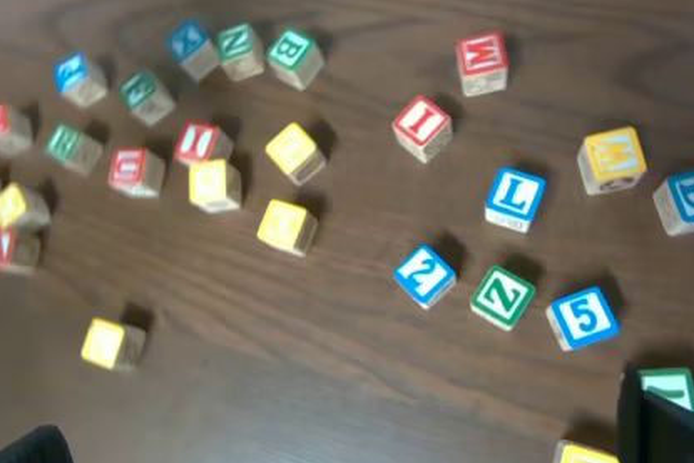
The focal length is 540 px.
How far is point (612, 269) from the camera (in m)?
0.35
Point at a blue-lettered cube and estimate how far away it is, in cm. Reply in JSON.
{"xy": [579, 315], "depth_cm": 32.2}
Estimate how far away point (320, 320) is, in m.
0.40
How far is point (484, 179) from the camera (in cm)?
38.6
